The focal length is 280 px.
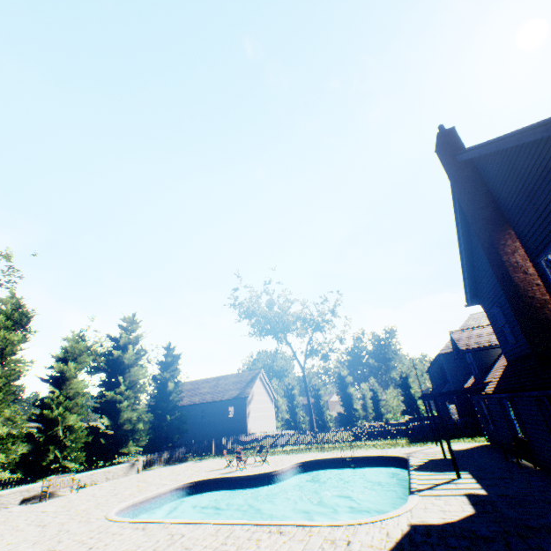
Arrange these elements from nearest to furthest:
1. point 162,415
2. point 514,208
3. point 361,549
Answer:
point 361,549
point 514,208
point 162,415

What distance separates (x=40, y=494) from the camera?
632 inches

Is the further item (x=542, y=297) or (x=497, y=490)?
(x=497, y=490)

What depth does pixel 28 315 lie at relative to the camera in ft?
62.2

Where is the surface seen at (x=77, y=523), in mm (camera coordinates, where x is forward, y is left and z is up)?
(10825, 7638, -9557)

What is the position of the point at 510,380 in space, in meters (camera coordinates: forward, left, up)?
(9.33, -7.86, -3.52)

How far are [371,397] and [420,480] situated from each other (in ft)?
146

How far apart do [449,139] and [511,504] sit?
1202 centimetres

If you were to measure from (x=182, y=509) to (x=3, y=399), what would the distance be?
13047mm

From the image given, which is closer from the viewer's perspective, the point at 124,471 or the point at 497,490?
the point at 497,490

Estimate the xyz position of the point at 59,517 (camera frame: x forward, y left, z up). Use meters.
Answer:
(11.96, 9.18, -10.29)

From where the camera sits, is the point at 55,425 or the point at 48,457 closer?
the point at 48,457

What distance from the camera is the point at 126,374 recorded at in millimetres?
26987

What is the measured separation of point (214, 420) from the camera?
42.0 metres

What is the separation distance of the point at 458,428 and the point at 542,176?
2372 centimetres

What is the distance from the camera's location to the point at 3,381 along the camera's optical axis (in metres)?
17.2

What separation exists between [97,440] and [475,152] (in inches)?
1235

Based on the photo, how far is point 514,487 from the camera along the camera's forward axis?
943cm

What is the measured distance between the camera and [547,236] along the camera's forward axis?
279 inches

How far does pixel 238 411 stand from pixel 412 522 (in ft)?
122

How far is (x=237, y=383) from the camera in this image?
4569 centimetres

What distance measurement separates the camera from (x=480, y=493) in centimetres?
920

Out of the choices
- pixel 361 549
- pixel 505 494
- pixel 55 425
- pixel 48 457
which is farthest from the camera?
pixel 55 425
